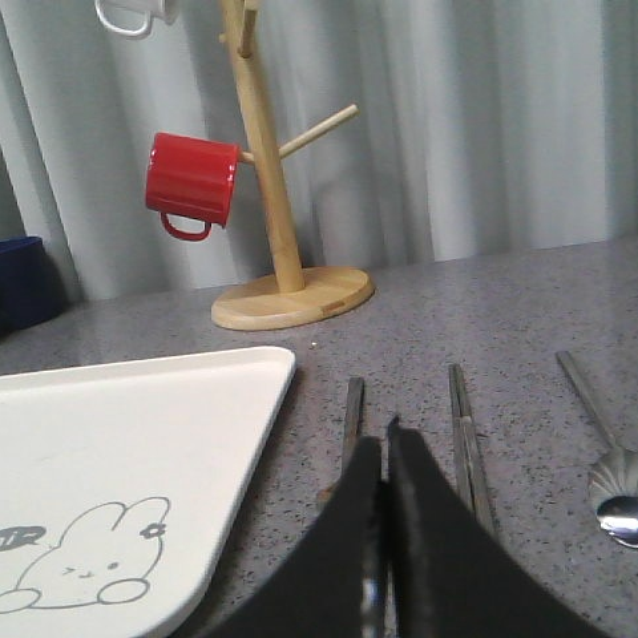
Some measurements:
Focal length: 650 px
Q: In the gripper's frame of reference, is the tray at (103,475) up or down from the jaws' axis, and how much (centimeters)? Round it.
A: down: 14 centimeters
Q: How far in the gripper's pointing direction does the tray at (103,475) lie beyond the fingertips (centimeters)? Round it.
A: 20 centimeters
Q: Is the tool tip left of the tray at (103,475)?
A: no
